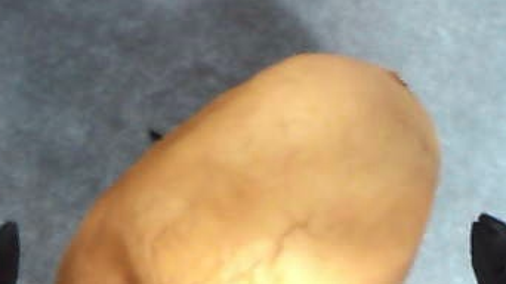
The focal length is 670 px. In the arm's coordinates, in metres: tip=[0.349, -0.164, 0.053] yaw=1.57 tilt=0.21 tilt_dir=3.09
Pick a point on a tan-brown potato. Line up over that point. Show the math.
Tan-brown potato: pixel (252, 252)
Spot straight below the gripper: (247, 240)
Error right in the picture ≈ 0.000 m
Error up in the picture ≈ 0.003 m
Picture right, in the arm's axes = (cos(yaw), sin(yaw)) = (cos(1.57), sin(1.57)) = (0.001, 1.000)
Picture up, in the arm's axes = (-sin(yaw), cos(yaw)) = (-1.000, 0.001)
Move = error right × picture right + error up × picture up = 0.000 × (0.001, 1.000) + 0.003 × (-1.000, 0.001) = (-0.003, 0.000) m
Goal = tip + move = (0.349, -0.164) + (-0.003, 0.000) = (0.346, -0.164) m
Distance to move = √((-0.003)² + 0.000²) = 0.003 m
Already lined up (within 0.02 m)? 0.003 < 0.02, so yes
